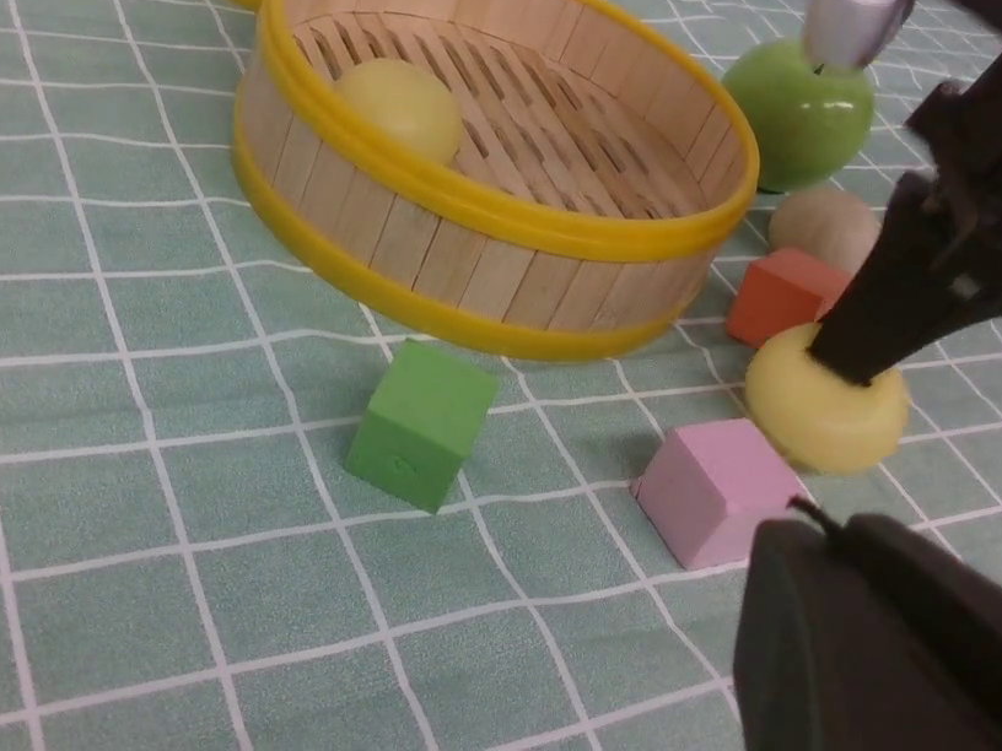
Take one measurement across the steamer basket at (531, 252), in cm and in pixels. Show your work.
True span ≈ 19.5 cm
Opposite edges: (258, 39), (708, 264)
Apparent span = √((708 - 258)² + (264 - 39)²) = 503 px
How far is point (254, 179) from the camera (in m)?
0.435
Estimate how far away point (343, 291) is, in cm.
41.8
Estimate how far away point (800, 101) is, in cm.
53.9
